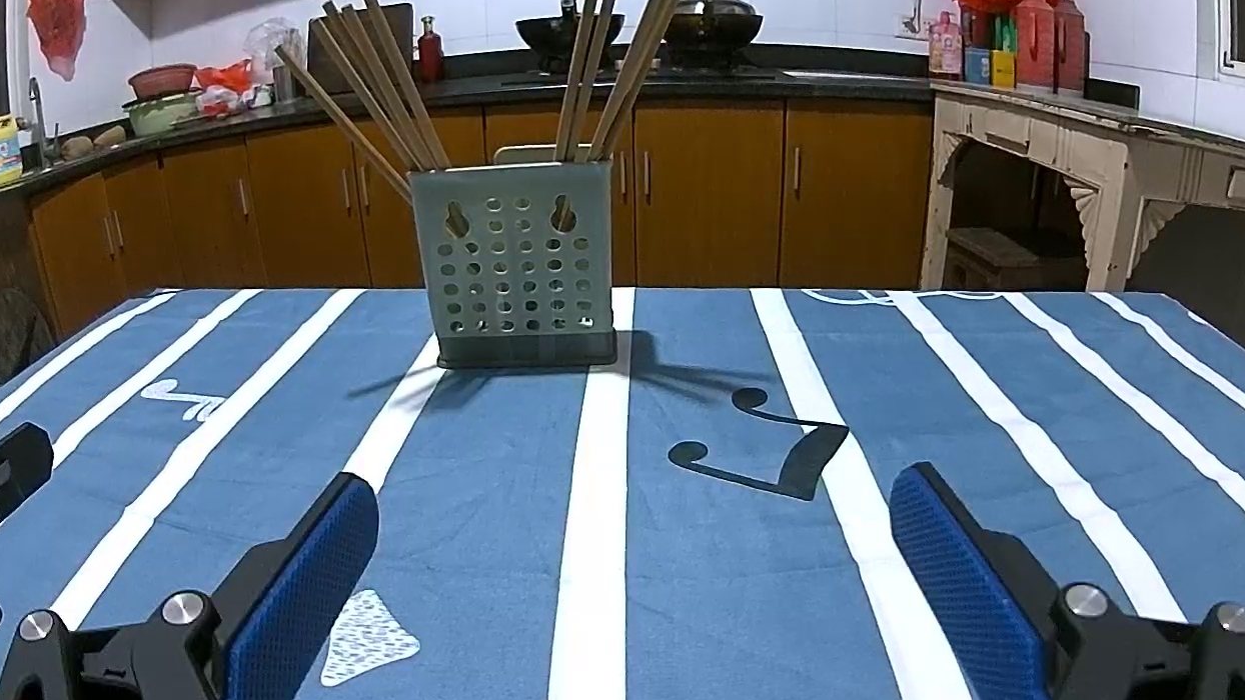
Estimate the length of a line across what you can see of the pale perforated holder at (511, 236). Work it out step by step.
Actual size ≈ 12.9 cm
Opposite edges: (421, 261), (610, 254)
Size in pixels = √((610 - 421)² + (261 - 254)²) = 189 px
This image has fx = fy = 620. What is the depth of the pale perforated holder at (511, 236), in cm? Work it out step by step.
Depth = focal length × actual size / size in pixels = 620 × 12.9 / 189 = 42.3 cm
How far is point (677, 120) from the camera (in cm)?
149.8
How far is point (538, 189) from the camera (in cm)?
38.3
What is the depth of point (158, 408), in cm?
35.8
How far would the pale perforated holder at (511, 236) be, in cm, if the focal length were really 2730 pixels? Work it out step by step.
Depth = focal length × actual size / size in pixels = 2730 × 12.9 / 189 = 186.3 cm
